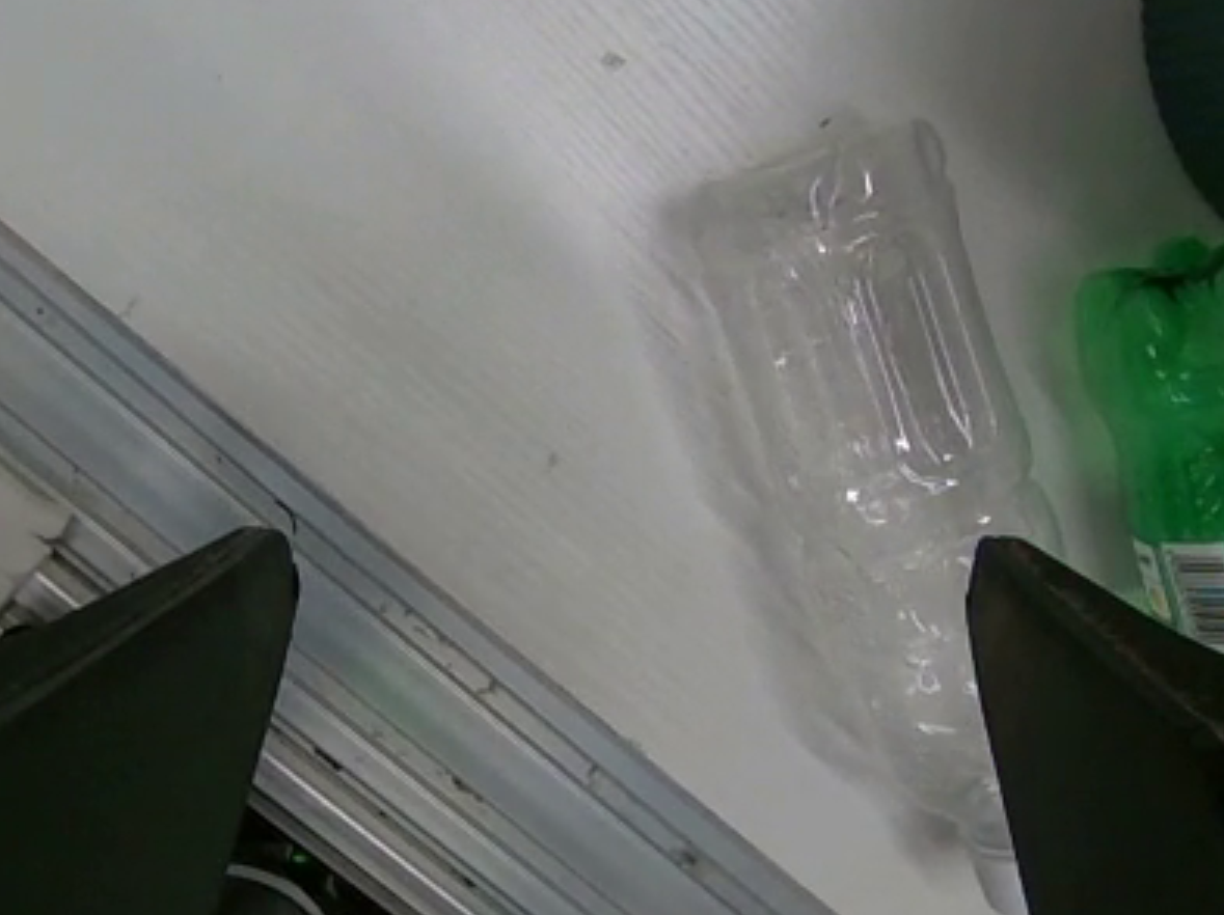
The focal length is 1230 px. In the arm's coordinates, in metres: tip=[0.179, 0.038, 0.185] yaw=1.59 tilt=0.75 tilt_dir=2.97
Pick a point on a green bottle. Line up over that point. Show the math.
Green bottle: at (1206, 350)
Spot straight below the gripper: (537, 387)
Error right in the picture ≈ 0.155 m
Error up in the picture ≈ 0.012 m
Picture right, in the arm's axes = (cos(yaw), sin(yaw)) = (cos(1.59), sin(1.59)) = (-0.019, 1.000)
Picture up, in the arm's axes = (-sin(yaw), cos(yaw)) = (-1.000, -0.019)
Move = error right · picture right + error up · picture up = 0.155 · (-0.019, 1.000) + 0.012 · (-1.000, -0.019) = (-0.015, 0.155) m
New position = tip + move = (0.179, 0.038) + (-0.015, 0.155) = (0.164, 0.193) m
Length of the move = √((-0.015)² + 0.155²) = 0.156 m
Lined up already (within 0.02 m)? 0.156 ≥ 0.02, so no
